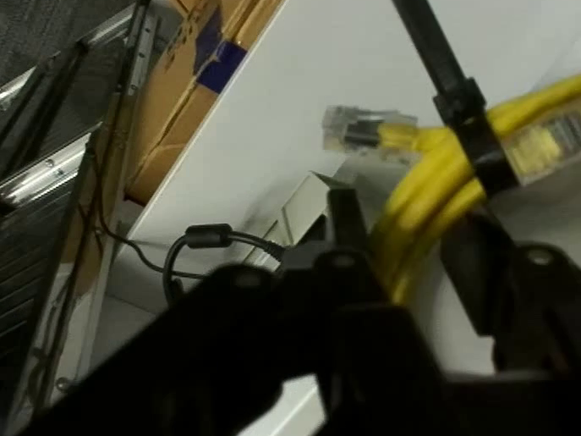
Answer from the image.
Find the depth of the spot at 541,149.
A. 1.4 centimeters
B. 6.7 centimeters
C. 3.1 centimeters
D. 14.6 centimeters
D

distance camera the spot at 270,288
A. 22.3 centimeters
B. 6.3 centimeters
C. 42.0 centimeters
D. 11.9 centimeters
D

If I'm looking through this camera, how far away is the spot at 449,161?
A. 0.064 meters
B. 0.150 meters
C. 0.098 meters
B

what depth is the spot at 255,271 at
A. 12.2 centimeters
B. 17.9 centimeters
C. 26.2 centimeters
A

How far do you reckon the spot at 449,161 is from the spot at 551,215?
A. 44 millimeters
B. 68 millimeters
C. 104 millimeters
A

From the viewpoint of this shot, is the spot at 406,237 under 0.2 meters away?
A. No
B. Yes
B

